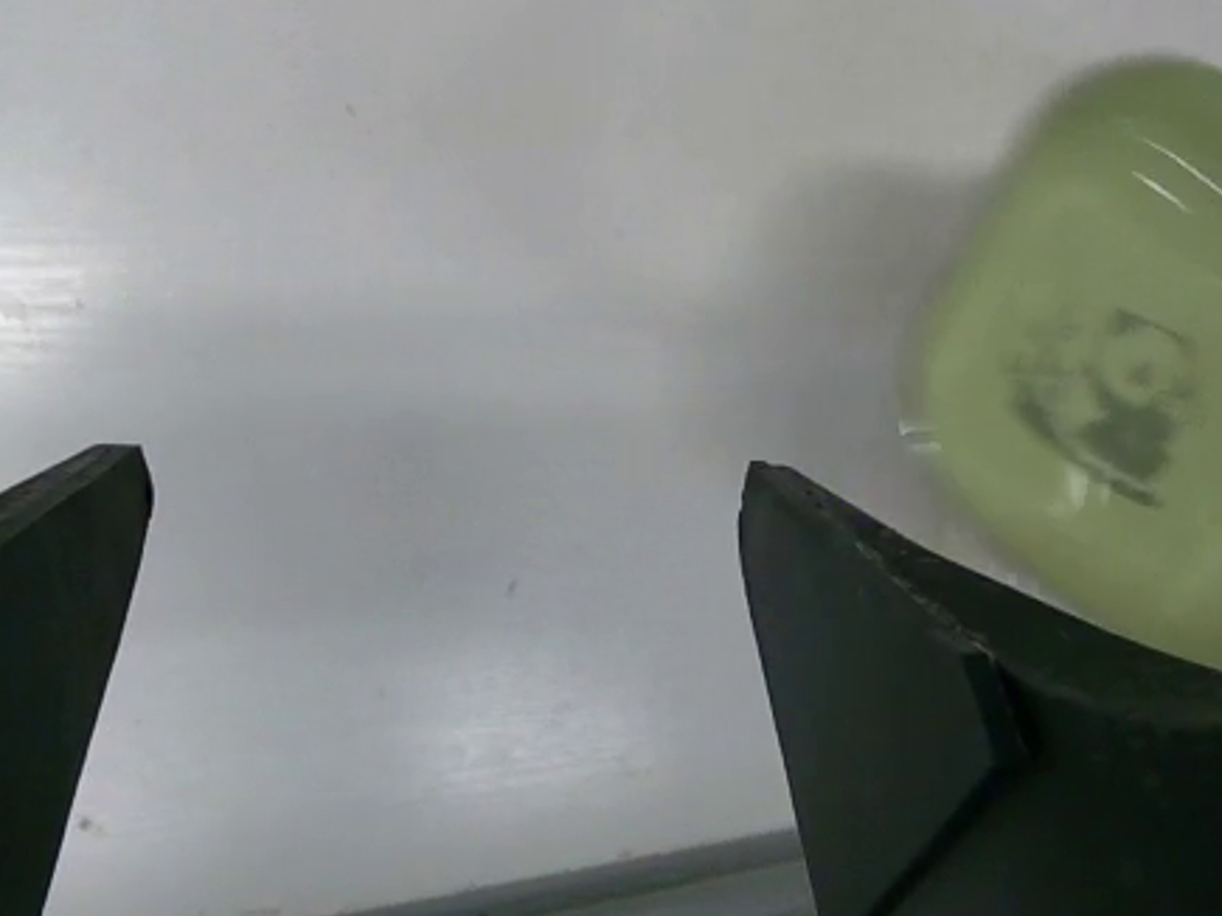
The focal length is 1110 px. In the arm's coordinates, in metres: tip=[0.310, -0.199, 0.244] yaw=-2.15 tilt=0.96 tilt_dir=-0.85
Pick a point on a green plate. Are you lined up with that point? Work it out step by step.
Green plate: pixel (1102, 406)
Going straight down, the gripper lands at: (220, 425)
Offset right in the picture ≈ 0.234 m
Offset up in the picture ≈ 0.007 m
Picture right, in the arm's axes = (cos(yaw), sin(yaw)) = (cos(-2.15), sin(-2.15)) = (-0.547, -0.837)
Picture up, in the arm's axes = (-sin(yaw), cos(yaw)) = (0.837, -0.547)
Move = offset right * picture right + offset up * picture up = 0.234 * (-0.547, -0.837) + 0.007 * (0.837, -0.547) = (-0.122, -0.200) m
Goal = tip + move = (0.310, -0.199) + (-0.122, -0.200) = (0.188, -0.399) m
Length of the move = sqrt((-0.122)^2 + (-0.200)^2) = 0.234 m
Lined up (within 0.02 m)? 0.234 >= 0.02, so no
